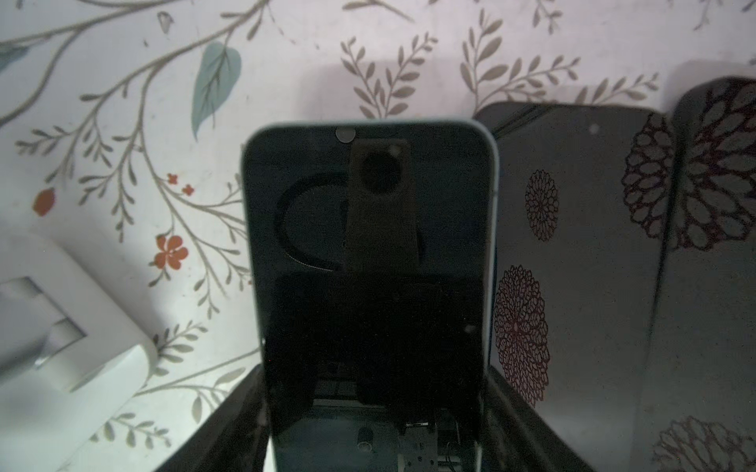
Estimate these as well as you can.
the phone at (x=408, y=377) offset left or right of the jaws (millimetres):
right 11
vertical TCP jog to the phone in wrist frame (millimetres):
up 9
